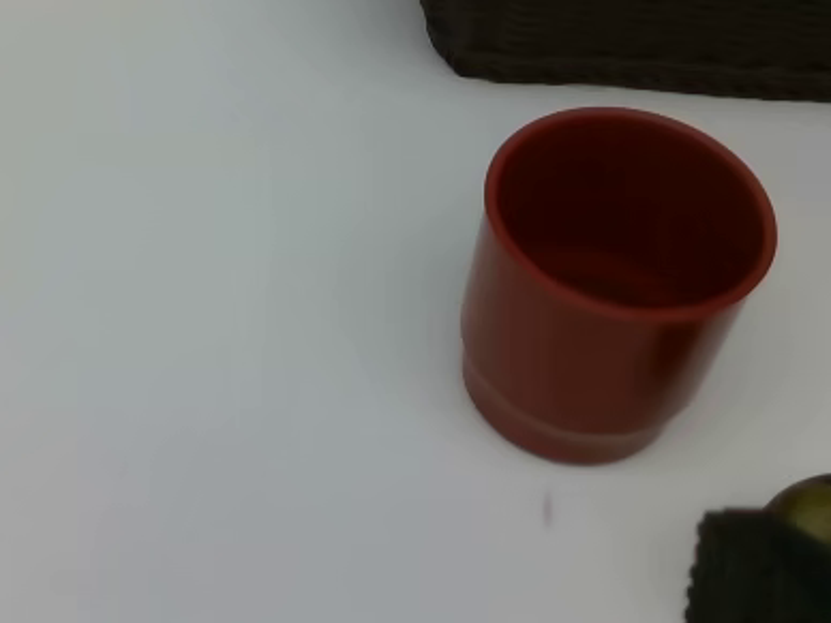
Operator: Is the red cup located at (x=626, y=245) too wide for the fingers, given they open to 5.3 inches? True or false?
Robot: false
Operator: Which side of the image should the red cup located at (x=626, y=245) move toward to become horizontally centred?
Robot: left
